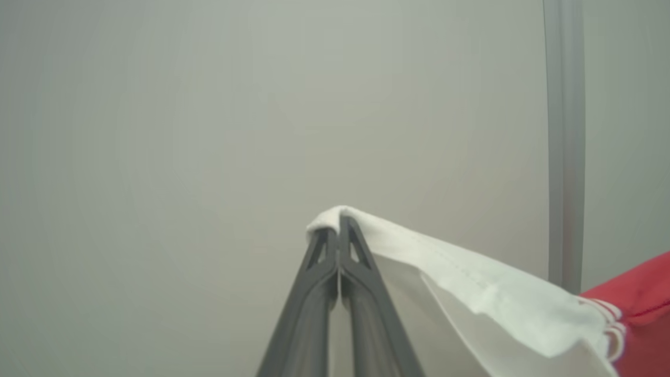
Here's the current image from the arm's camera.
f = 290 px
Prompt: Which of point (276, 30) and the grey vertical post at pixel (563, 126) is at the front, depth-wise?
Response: Point (276, 30)

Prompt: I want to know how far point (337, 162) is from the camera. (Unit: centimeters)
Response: Around 33.9 cm

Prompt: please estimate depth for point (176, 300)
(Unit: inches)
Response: Around 12.3 in

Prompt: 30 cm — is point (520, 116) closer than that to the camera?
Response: No

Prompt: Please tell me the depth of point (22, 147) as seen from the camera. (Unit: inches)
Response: Around 10.5 in

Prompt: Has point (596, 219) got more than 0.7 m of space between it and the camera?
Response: No

